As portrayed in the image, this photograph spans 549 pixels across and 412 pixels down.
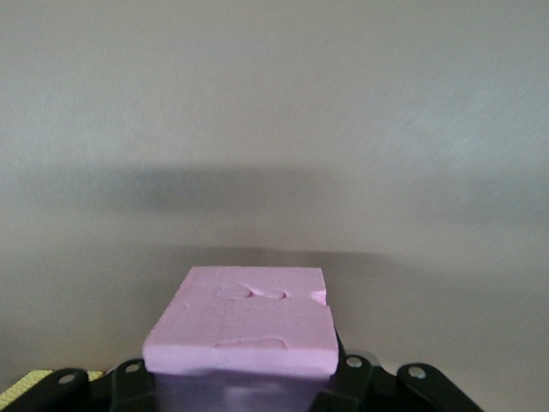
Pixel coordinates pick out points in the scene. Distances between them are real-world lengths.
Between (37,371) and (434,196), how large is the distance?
12.30 inches

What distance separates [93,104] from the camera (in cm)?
21.5

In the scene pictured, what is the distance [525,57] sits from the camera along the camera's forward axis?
17.9 cm

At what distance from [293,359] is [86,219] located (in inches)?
7.59

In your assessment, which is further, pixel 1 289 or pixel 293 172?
pixel 1 289

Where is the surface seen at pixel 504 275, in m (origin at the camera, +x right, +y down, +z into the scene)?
(0.136, 0.040, 0.196)

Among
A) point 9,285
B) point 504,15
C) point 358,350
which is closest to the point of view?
point 504,15

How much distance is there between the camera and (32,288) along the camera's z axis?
9.53 inches

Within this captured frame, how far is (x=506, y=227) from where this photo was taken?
0.630 ft

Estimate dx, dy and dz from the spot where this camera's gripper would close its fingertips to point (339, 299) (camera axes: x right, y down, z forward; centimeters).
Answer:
(5.1, -0.1, 4.8)

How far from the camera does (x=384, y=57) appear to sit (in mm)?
188

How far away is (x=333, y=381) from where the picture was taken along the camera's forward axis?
100 mm

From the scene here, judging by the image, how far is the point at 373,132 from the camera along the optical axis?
195 millimetres

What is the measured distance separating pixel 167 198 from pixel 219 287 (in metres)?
0.10

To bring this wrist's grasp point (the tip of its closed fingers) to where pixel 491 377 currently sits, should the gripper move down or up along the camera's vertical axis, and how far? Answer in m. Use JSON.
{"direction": "down", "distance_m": 0.047}

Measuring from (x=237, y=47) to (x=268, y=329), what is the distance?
165 millimetres

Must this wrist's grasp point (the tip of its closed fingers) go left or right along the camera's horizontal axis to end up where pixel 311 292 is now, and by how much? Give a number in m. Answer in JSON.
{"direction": "right", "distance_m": 0.025}

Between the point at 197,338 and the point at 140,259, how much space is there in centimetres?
14.2

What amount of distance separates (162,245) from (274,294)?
120mm

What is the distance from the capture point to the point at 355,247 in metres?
0.21

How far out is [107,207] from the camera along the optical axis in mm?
224

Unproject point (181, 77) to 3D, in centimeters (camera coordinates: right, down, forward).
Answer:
(-5.9, -8.0, 20.5)

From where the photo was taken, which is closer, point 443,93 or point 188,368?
point 188,368

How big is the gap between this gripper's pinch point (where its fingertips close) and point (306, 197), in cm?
8.3

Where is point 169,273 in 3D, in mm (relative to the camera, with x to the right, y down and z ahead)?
(-73, 45, 225)

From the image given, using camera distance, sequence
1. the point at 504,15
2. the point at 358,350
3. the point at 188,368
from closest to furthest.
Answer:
the point at 188,368
the point at 504,15
the point at 358,350

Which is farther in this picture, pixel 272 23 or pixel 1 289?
pixel 1 289
